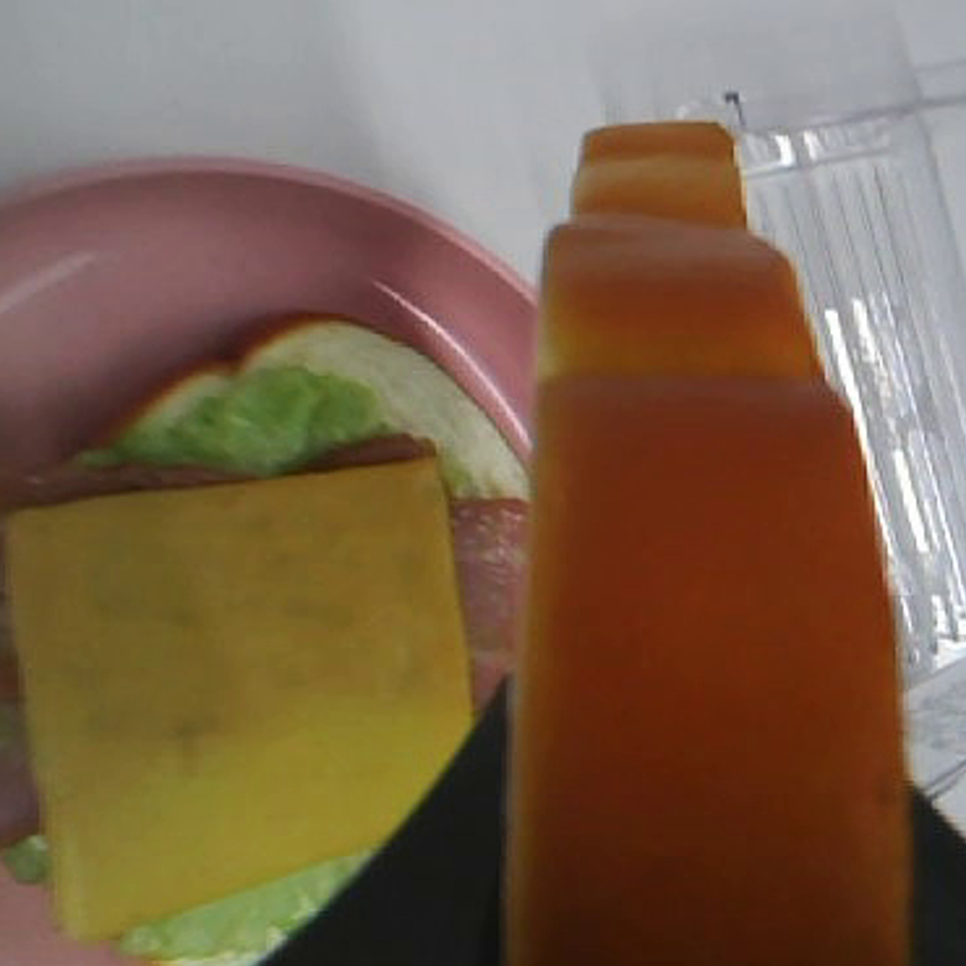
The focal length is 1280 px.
Q: Quick one: is the yellow cheese slice seen at (x=241, y=651) under 40 millimetres wide? (yes/no)
A: No.
